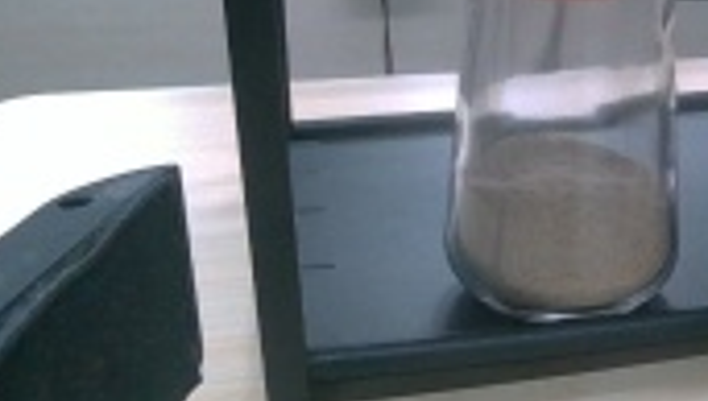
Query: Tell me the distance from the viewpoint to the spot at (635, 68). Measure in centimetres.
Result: 25.0cm
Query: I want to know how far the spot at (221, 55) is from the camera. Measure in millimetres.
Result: 1756mm
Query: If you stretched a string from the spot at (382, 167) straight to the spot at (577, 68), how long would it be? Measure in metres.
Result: 0.200m
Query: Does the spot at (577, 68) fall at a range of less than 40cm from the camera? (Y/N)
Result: Y
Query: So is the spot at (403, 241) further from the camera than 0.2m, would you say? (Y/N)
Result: Y
